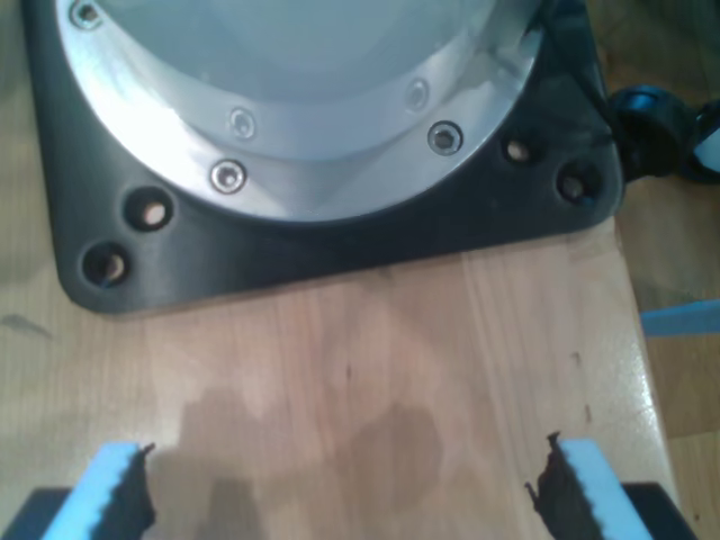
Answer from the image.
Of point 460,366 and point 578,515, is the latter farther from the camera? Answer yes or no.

no

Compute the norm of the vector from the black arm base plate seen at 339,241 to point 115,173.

around 6.2 centimeters

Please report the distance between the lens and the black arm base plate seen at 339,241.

around 16.2 centimeters

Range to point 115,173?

around 17.7 centimeters

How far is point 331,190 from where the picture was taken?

around 15.7 centimeters

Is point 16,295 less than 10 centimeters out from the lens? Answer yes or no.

no

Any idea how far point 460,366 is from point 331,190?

around 5.8 centimeters

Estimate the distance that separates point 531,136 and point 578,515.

around 9.1 centimeters

